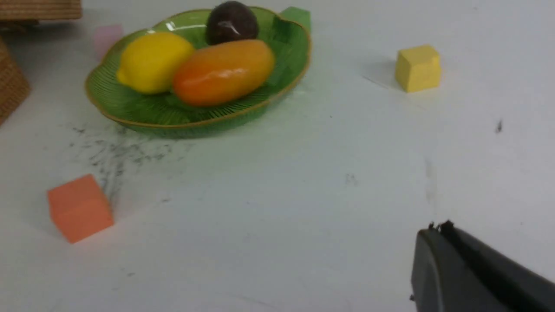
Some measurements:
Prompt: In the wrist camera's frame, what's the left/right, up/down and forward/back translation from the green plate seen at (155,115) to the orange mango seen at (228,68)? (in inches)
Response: right 3.4; up 1.6; back 1.7

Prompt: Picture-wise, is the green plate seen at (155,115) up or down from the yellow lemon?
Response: down

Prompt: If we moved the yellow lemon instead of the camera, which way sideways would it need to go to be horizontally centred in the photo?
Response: right

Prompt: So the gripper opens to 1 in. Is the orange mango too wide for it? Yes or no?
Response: Yes

